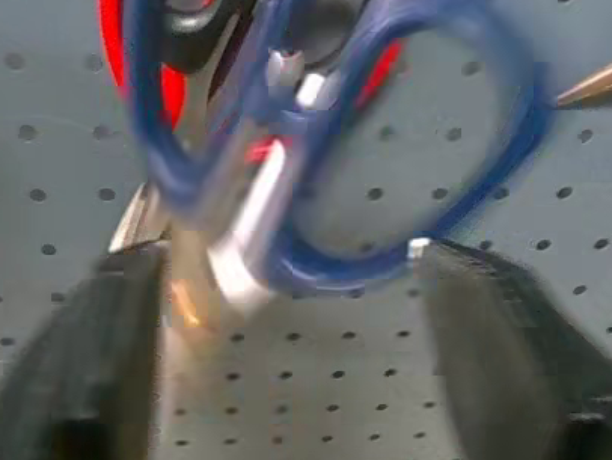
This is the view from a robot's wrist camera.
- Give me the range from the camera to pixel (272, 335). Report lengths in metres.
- 0.262 metres
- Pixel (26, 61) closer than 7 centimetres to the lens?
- nope
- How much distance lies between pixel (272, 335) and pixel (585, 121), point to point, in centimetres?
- 14.8 centimetres
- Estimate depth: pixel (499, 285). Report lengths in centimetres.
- 8.7 centimetres
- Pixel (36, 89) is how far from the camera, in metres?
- 0.181 metres
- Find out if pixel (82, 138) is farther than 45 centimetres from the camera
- nope
